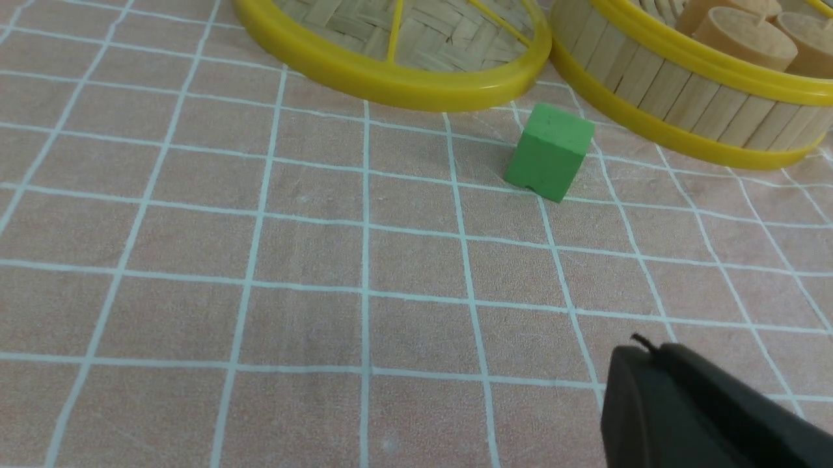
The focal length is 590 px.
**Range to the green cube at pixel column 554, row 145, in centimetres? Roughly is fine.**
30 centimetres

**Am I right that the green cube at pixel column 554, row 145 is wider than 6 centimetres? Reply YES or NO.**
NO

